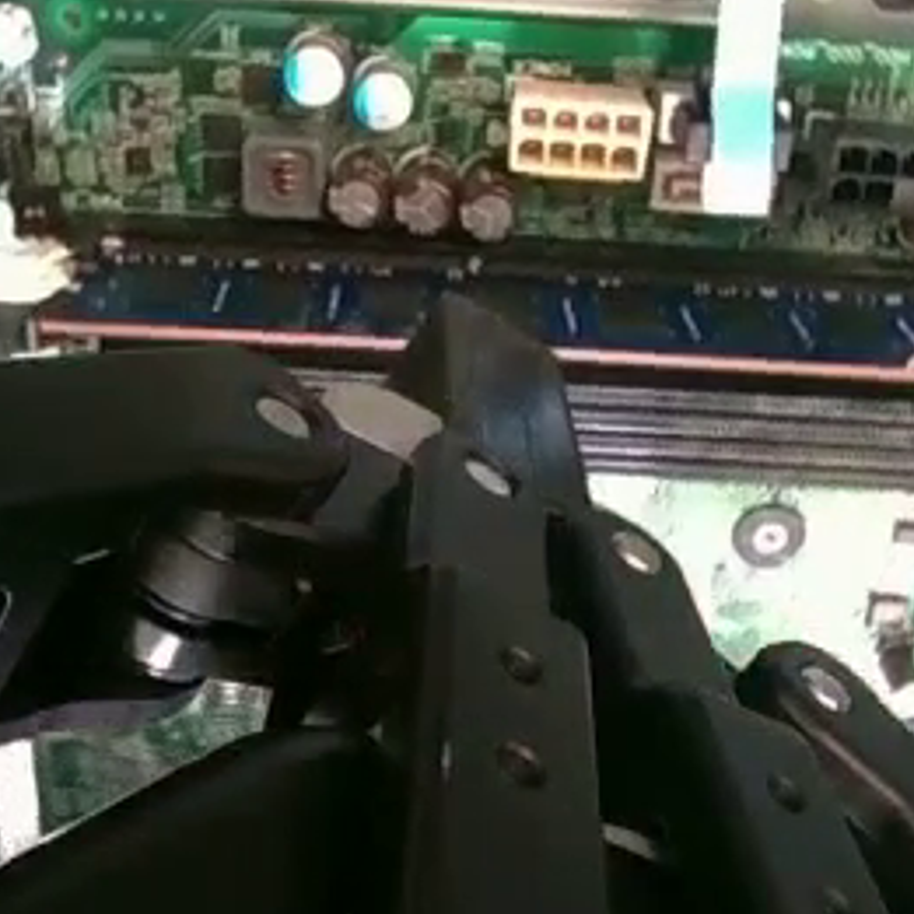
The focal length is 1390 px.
- If I poke the right side of the ram, as seen in the image, does it move closer to the white power connector?
1: no 2: yes
- 2
- Which way would a fan aimed from the ram at the white power connector push the air, right or left as seen by the camera?
1: right 2: left
- 2
- If a scanner read this picture from top to bottom, which of the ram or the white power connector would get scanned last?
1: the white power connector 2: the ram
- 2
